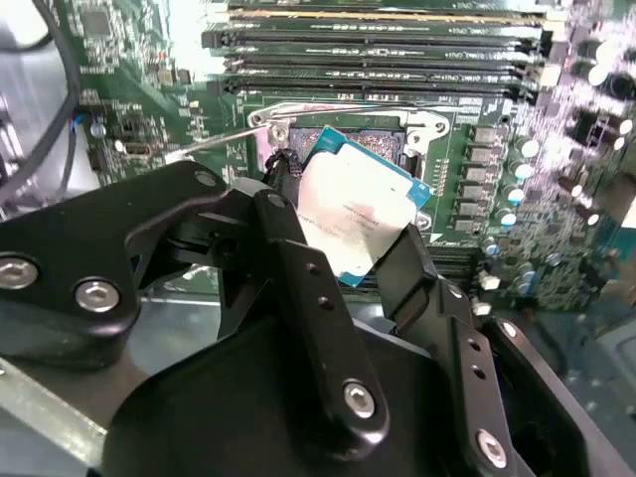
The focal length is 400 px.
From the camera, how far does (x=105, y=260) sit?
6.9cm

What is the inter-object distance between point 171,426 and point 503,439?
0.059 metres

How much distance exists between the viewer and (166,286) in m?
0.270

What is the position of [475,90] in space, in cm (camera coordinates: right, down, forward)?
(7.7, -7.0, 19.0)

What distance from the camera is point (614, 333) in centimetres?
20.1

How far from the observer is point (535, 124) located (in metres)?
0.199

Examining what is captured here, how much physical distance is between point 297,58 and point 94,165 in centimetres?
12.9

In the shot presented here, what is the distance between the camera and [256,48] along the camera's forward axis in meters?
0.184

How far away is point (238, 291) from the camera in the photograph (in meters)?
0.110

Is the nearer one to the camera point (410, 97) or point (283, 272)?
point (283, 272)

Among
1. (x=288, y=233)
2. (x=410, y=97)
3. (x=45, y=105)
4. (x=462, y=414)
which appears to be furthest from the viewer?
(x=45, y=105)

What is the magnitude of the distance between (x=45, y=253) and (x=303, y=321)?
0.045m

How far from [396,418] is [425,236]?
0.174m

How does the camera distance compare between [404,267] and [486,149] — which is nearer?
[404,267]

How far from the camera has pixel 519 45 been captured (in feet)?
0.580

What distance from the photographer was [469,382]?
0.082 m

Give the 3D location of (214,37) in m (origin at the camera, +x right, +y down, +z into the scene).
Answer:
(-0.045, -0.086, 0.170)
